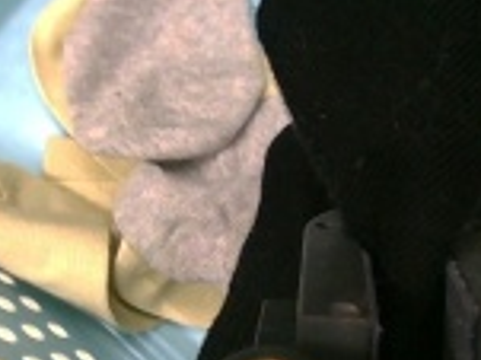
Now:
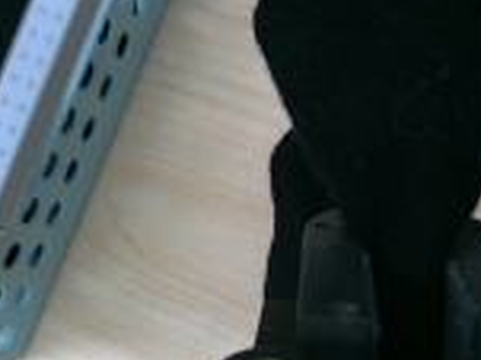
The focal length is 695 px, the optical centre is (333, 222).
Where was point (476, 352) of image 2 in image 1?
on the gripper
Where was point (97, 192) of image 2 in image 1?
out of view
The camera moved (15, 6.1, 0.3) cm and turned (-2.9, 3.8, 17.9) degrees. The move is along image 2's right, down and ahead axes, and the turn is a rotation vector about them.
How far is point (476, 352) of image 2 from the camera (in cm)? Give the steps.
Same point in image 1: it moves with the camera, so can't triangulate
Depth ≈ 7.8 cm
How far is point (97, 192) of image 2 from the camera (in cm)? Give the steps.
Same point in image 1: out of view, so can't triangulate
Depth ≈ 25.1 cm
